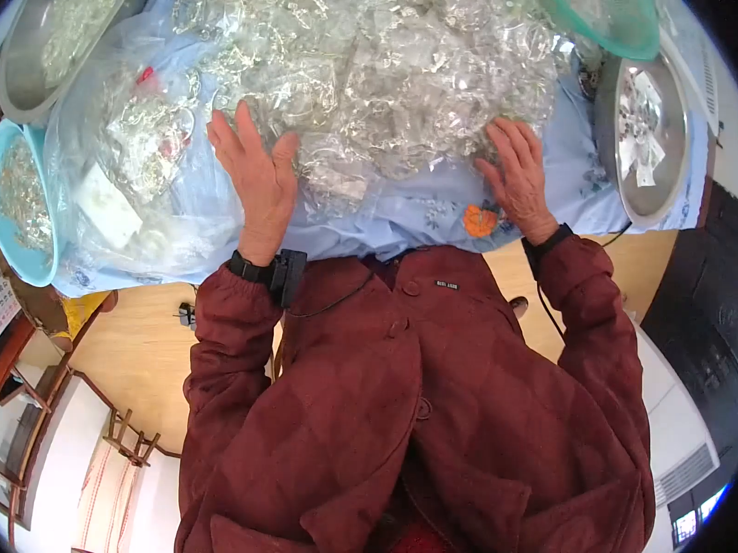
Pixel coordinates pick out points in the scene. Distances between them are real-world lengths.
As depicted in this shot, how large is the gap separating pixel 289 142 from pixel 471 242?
298 millimetres

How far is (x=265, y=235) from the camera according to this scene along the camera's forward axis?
11.50 inches

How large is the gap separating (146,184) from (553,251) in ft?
1.759

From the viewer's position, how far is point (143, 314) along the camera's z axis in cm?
125.6

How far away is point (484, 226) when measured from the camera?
382 mm

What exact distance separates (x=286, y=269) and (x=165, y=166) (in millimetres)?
217

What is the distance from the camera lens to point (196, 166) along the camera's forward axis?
30.1 centimetres

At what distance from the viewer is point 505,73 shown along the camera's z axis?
0.756 feet

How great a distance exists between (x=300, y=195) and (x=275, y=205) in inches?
3.20

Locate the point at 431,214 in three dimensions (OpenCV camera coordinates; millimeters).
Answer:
(86, -85, 377)

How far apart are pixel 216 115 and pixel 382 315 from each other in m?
0.291

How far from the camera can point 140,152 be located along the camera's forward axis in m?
0.252

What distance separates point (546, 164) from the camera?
346 millimetres

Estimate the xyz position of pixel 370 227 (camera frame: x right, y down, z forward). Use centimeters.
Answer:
(0.2, -6.3, 36.0)

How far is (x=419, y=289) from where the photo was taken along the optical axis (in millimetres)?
323

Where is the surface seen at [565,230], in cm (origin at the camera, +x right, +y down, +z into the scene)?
(26.7, -6.1, 31.1)

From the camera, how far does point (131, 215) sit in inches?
11.26

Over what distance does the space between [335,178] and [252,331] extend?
8.03 inches
